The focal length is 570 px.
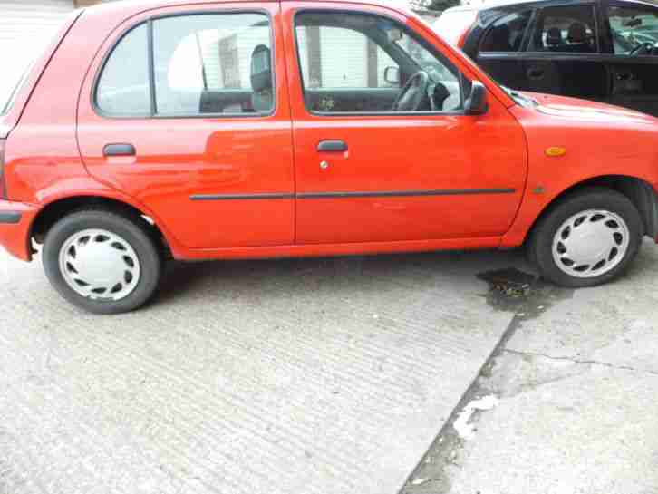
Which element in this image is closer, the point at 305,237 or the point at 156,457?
the point at 156,457

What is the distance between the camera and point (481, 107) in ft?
10.3

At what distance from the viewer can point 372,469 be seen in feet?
7.32

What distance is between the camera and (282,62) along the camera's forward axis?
3.09 meters

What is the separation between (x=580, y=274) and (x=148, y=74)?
2.85 meters

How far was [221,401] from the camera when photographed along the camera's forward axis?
2.67 meters

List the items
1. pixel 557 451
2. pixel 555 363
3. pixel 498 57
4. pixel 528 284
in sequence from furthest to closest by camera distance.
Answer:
pixel 498 57 → pixel 528 284 → pixel 555 363 → pixel 557 451

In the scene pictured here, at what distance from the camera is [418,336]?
3.17m

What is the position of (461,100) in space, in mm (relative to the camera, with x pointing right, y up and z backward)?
(747, 826, -3207)

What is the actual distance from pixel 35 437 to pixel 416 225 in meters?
2.22

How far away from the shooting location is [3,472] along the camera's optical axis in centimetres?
227

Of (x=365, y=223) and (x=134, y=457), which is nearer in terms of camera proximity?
(x=134, y=457)

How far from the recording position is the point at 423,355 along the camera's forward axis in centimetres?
299

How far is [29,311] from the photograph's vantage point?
3.62 m

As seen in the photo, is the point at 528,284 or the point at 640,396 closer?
the point at 640,396

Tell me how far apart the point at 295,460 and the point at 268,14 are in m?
2.28

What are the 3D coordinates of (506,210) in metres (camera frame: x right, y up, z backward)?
(1.05, 0.22, -3.39)

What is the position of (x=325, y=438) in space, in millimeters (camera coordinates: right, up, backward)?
(-13, -811, -2416)

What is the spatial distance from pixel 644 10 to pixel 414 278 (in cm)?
412

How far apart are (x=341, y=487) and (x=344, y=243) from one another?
156cm

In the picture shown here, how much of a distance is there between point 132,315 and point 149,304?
15 centimetres

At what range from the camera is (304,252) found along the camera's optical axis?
135 inches

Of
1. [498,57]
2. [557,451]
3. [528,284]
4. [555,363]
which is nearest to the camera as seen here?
[557,451]
